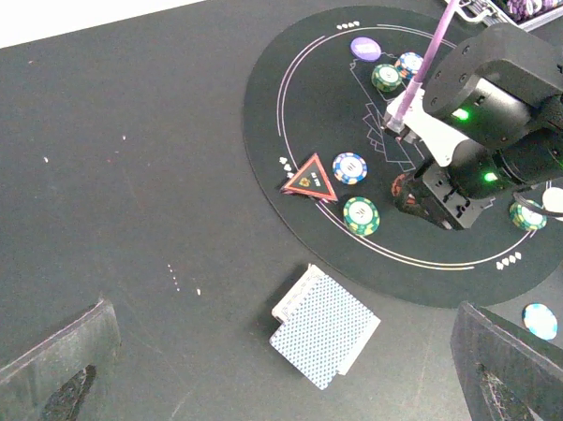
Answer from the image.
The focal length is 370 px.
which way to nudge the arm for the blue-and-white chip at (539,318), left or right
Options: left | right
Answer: right
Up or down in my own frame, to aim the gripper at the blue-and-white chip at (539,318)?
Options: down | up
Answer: down
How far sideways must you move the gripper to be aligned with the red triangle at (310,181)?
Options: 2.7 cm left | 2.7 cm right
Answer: 2.7 cm right
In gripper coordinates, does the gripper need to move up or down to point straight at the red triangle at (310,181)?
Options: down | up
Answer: down
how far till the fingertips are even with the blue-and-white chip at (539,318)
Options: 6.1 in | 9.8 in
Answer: 9.8 in
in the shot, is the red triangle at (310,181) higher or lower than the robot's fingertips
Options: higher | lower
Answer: higher
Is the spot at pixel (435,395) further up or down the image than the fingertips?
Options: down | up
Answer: down
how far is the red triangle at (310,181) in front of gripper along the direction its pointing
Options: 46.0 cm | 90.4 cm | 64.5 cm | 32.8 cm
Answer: 32.8 cm
